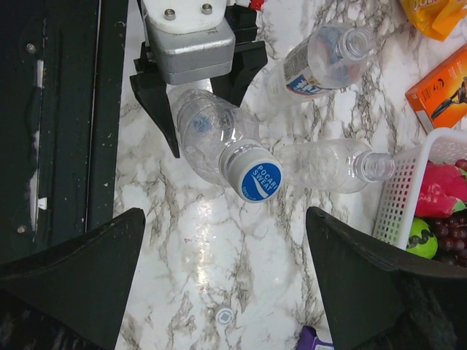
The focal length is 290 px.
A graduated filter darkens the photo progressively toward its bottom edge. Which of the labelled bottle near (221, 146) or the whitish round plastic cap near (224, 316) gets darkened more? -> The whitish round plastic cap.
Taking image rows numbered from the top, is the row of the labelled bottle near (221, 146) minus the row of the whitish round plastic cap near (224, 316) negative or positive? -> Negative.
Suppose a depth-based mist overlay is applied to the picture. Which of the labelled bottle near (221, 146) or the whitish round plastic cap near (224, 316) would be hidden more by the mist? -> The whitish round plastic cap.
